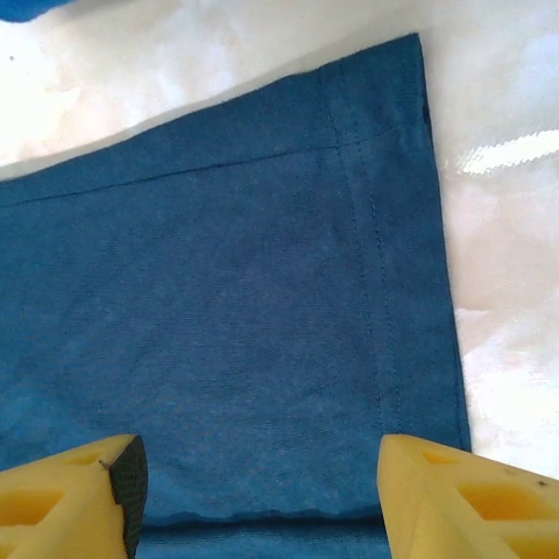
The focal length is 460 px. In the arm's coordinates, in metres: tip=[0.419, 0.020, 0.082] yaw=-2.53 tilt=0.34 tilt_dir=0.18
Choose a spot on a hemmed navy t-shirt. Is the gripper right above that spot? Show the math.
Hemmed navy t-shirt: at (235, 291)
Going straight down, the gripper lands at: (322, 328)
Gap right in the picture ≈ -0.031 m
Gap up in the picture ≈ 0.011 m
Picture right, in the arm's axes = (cos(yaw), sin(yaw)) = (cos(-2.53), sin(-2.53)) = (-0.819, -0.574)
Picture up, in the arm's axes = (-sin(yaw), cos(yaw)) = (0.574, -0.819)
Move = gap right × picture right + gap up × picture up = -0.031 × (-0.819, -0.574) + 0.011 × (0.574, -0.819) = (0.032, 0.009) m
Goal = tip + move = (0.419, 0.020) + (0.032, 0.009) = (0.451, 0.029) m
Distance to move = √(0.032² + 0.009²) = 0.033 m
Lined up (within 0.02 m)? 0.033 ≥ 0.02, so no
